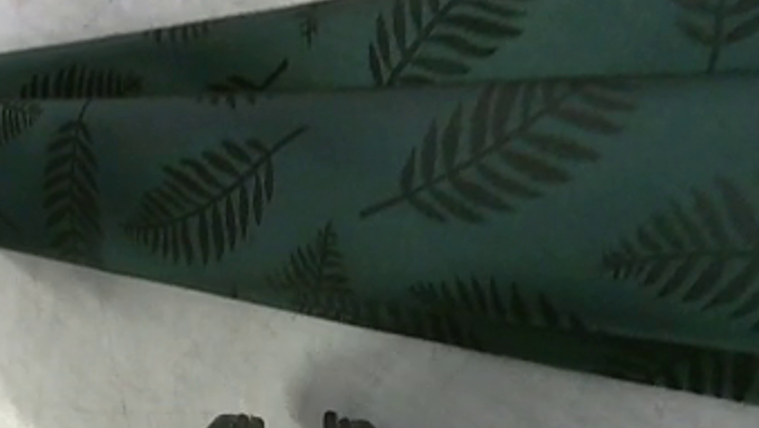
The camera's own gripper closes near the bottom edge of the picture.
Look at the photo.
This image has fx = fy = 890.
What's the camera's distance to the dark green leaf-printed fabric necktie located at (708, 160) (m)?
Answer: 0.097
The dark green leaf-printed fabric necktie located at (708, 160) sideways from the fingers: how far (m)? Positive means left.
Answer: -0.049
